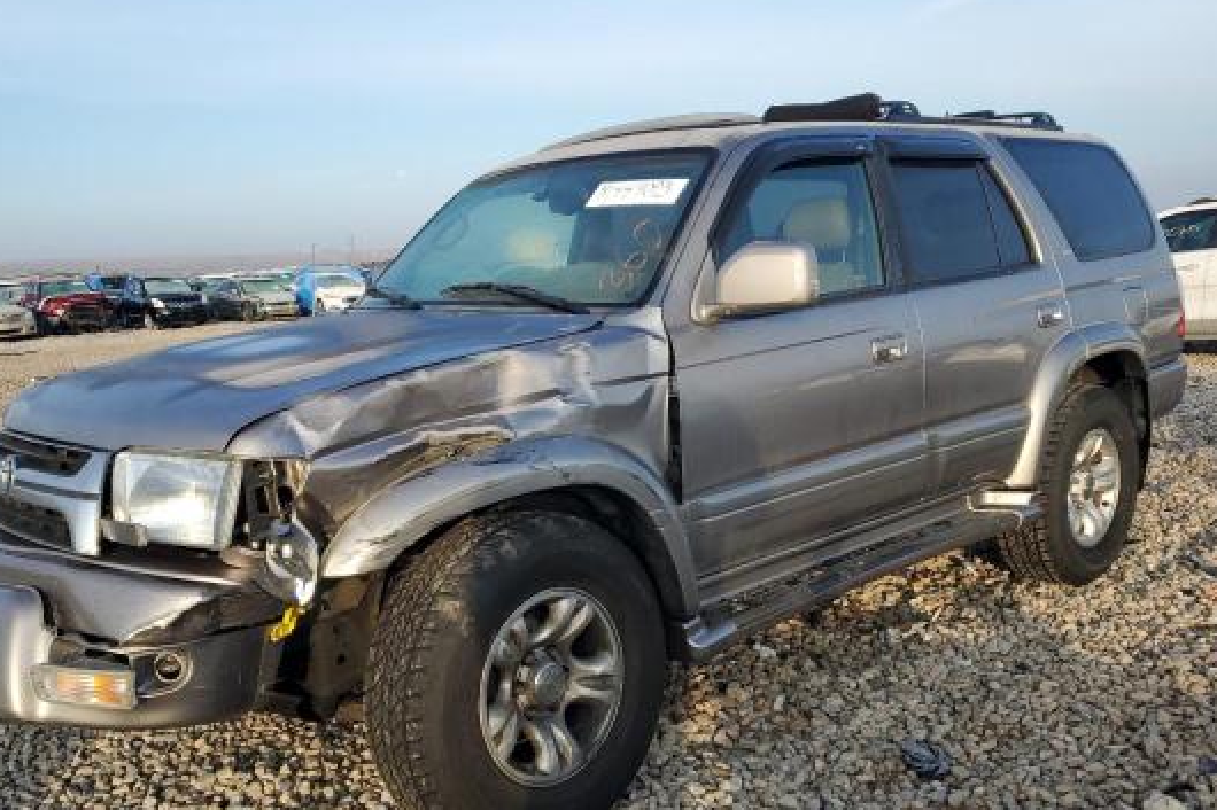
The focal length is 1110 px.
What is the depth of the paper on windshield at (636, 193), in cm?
359.0
